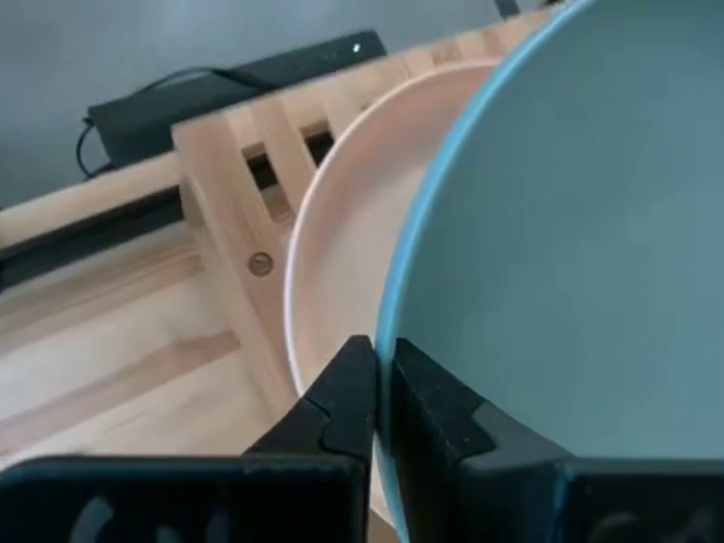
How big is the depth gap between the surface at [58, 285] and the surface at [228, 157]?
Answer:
12.4 cm
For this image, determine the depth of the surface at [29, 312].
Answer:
28.9 cm
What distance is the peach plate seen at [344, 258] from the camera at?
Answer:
16.8 cm
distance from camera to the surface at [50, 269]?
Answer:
29.0 cm
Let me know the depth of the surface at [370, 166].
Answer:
16.5 cm
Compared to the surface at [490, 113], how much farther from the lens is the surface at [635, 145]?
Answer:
2.2 cm
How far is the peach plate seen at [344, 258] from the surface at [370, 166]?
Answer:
3.2 cm
